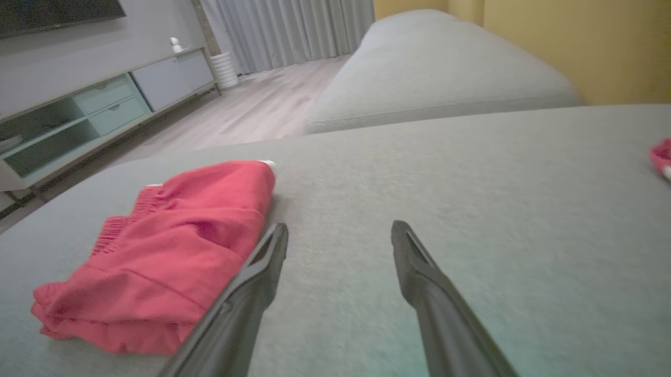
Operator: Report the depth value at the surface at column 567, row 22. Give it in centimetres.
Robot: approximately 51.5 cm
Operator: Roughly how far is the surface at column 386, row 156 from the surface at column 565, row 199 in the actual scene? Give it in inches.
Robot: approximately 6.0 in
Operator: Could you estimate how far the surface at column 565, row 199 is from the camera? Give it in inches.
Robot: approximately 7.0 in
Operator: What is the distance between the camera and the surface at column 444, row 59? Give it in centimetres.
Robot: approximately 59.2 cm
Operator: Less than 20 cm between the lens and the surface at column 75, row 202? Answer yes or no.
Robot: no
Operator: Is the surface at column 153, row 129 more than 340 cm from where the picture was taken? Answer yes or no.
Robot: no
